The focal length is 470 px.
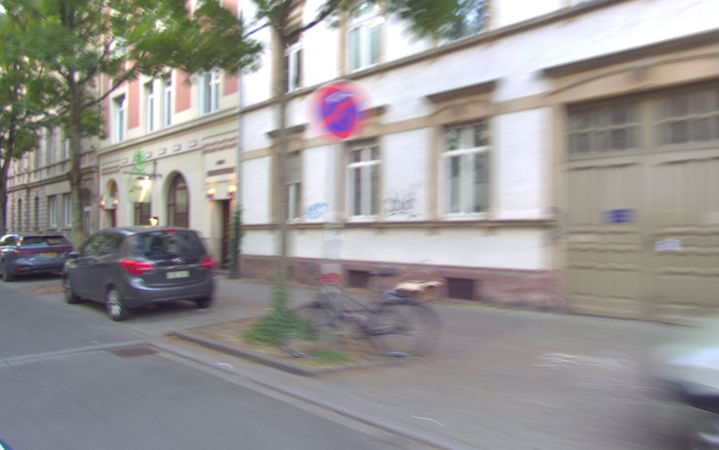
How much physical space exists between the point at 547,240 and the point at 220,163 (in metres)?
10.6

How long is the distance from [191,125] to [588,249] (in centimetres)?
1302

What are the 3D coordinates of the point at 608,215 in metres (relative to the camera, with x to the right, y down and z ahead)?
(3.96, -0.14, 7.27)

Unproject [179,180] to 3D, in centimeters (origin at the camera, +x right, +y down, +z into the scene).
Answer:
(-671, -162, 1795)

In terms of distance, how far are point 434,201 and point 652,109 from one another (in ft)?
13.1

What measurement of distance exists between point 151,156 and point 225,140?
530cm

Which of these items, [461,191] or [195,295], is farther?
[461,191]

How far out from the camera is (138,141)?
18907 mm

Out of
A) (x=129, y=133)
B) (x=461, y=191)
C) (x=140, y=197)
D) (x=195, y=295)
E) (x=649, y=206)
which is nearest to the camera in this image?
(x=649, y=206)

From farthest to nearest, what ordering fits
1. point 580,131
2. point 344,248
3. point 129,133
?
1. point 129,133
2. point 344,248
3. point 580,131

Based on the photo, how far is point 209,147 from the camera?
15.4 meters

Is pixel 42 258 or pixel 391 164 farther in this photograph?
pixel 42 258

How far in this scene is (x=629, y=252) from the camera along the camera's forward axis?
703cm

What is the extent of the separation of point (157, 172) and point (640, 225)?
16259 mm

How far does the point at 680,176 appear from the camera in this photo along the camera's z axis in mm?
6613

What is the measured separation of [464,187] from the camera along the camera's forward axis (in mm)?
9086

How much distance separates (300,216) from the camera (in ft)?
39.7

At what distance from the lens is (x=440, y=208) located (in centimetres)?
933

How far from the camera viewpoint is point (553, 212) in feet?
25.0

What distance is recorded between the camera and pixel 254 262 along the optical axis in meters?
13.4

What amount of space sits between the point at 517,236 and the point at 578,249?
100 centimetres

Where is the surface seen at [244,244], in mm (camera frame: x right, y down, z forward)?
(-3344, 559, 13866)

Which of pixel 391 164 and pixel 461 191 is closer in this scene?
pixel 461 191
